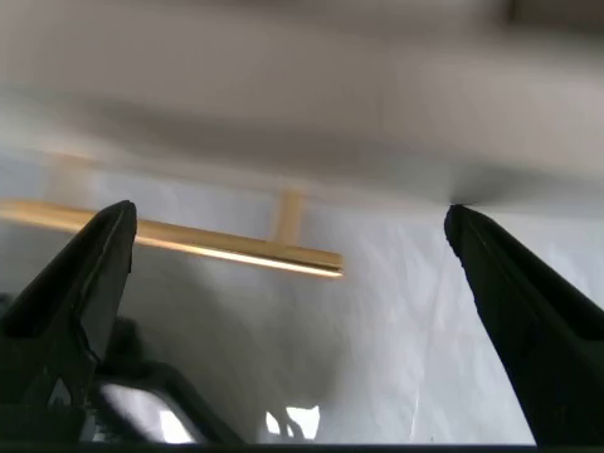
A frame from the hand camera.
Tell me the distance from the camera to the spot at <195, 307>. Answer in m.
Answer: 0.598
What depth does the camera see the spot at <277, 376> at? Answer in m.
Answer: 0.611
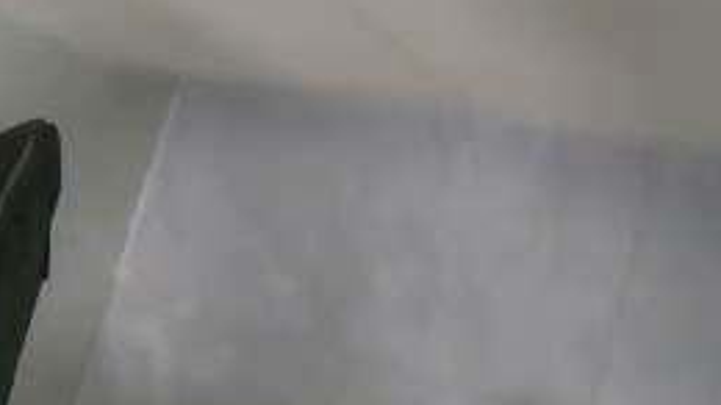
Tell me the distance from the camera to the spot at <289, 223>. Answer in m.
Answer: 0.959
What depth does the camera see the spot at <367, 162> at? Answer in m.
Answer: 0.932
